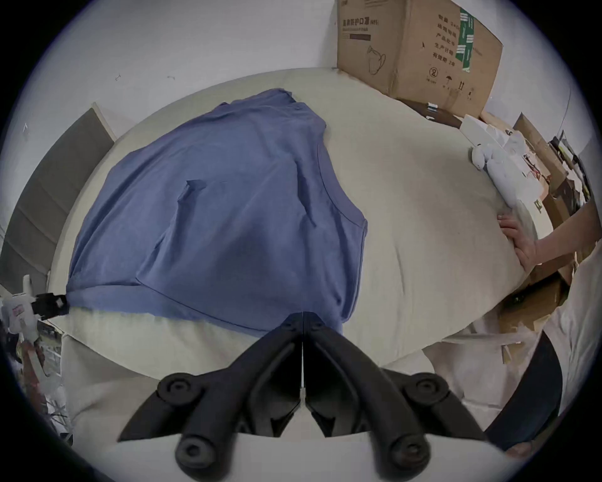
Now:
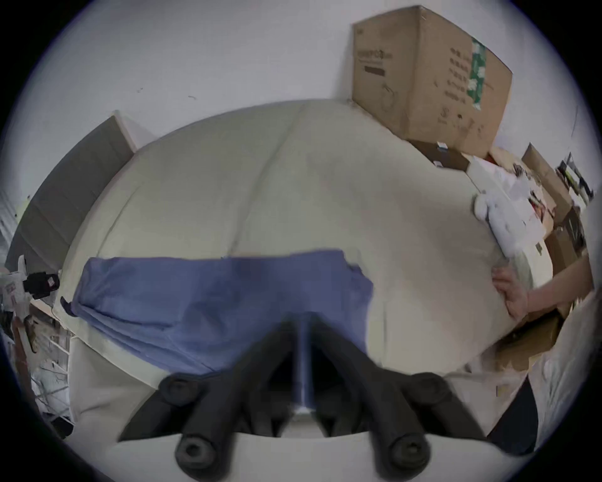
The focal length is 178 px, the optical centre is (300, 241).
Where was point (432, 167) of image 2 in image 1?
[425, 122]
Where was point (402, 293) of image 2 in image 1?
[412, 233]
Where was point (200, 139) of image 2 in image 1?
[181, 113]
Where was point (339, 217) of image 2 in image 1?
[332, 159]
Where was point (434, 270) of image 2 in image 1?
[441, 212]
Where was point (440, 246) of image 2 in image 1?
[444, 190]
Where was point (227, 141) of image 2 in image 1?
[208, 110]
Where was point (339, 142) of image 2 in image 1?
[326, 99]
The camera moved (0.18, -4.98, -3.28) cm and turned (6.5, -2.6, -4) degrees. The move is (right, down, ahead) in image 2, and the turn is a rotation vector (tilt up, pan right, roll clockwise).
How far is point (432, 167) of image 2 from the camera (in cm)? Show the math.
In image 1: (425, 122)
Lens distortion: too large to triangulate
Depth by eye ≈ 37.8 cm
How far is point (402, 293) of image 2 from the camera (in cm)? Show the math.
In image 1: (412, 233)
Lens distortion: too large to triangulate
Depth by eye ≈ 21.0 cm
